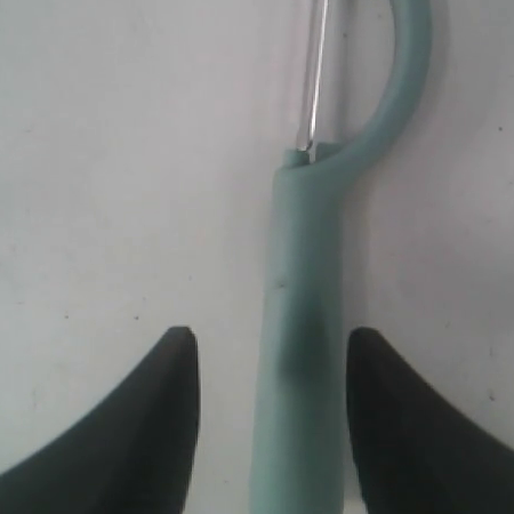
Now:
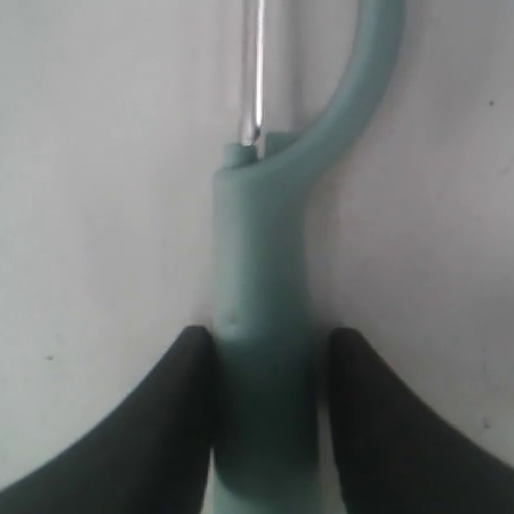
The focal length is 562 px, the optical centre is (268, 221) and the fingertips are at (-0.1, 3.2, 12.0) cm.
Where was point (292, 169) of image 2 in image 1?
[336, 171]
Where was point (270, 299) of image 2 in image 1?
[312, 275]
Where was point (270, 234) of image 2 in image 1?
[316, 221]
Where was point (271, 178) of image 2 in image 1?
[320, 177]
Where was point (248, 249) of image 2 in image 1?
[298, 233]
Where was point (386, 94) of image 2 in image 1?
[413, 119]
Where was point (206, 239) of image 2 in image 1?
[262, 229]
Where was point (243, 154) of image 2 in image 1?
[299, 158]
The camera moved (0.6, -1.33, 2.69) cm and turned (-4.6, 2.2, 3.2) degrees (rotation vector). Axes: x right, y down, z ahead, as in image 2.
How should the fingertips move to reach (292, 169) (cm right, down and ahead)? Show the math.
Match in image 1: (336, 171)
Lens distortion: small
With the camera's turn undone = (336, 171) rotated by (4.6, -2.2, -3.2) degrees = (311, 122)
Parallax in y = 122 - 169 = -47 px
Pixels from centre = 122 - 221 = -99 px
Depth = (focal length × move down - pixels from centre × move ahead) / parallax = (562 × (-1.33) - (-99) × 2.69) / (-47) = (-747.46 - (-266.31)) / (-47) = -481.15 / (-47) = 10.2 cm
Right of the camera = (x - centre x) × depth / focal length = (292 - 268) × 10.2 / 562 = 0.4 cm
Down from the camera = (y - centre y) × depth / focal length = (169 - 221) × 10.2 / 562 = -0.9 cm
Offset = (right, down, depth) - fingertips = (0.4, -0.9, 10.2) - (-0.1, 3.2, 12.0) = (0.5, -4.1, -1.8) cm
Between the fingers? no
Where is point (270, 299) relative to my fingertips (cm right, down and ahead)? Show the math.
Match in image 1: (312, 275)
Lens distortion: small
With the camera's turn undone = (312, 275) rotated by (4.6, -2.2, -3.2) degrees = (292, 228)
Parallax in y = 228 - 299 = -71 px
Pixels from centre = 228 - 221 = 7 px
Depth = (focal length × move down - pixels from centre × move ahead) / parallax = (562 × (-1.33) - 7 × 2.69) / (-71) = (-747.46 - 18.83) / (-71) = -766.29 / (-71) = 10.8 cm
Right of the camera = (x - centre x) × depth / focal length = (270 - 268) × 10.8 / 562 = 0.0 cm
Down from the camera = (y - centre y) × depth / focal length = (299 - 221) × 10.8 / 562 = 1.5 cm
Offset = (right, down, depth) - fingertips = (0.0, 1.5, 10.8) - (-0.1, 3.2, 12.0) = (0.1, -1.7, -1.2) cm
Between the fingers? no
